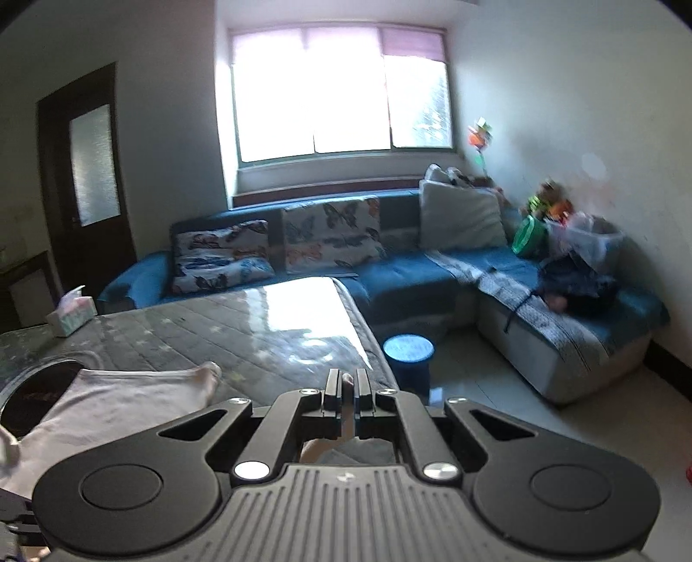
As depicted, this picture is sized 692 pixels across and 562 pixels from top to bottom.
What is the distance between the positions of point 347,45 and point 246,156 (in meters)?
1.434

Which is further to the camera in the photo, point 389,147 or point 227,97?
point 389,147

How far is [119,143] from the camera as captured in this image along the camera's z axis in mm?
1674

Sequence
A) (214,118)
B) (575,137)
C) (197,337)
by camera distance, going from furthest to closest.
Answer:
(214,118) → (575,137) → (197,337)

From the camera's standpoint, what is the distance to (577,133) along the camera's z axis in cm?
135.9

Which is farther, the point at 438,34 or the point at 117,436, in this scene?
the point at 438,34

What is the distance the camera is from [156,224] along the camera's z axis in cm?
196.4

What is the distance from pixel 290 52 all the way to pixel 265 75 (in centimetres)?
32.3

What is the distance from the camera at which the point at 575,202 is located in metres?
1.547

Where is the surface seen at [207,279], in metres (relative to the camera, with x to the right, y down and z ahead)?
(-0.792, -0.113, 1.695)

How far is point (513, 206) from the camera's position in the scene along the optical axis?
2175mm

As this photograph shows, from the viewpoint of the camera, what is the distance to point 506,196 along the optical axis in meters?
2.243

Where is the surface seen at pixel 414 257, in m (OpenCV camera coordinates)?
(0.410, -0.251, 1.917)

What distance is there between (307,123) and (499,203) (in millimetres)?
1787

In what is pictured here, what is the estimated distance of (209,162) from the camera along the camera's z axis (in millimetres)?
1907

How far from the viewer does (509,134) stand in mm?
2004

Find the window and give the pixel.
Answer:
[341, 91]

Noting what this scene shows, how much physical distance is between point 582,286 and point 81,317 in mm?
1725
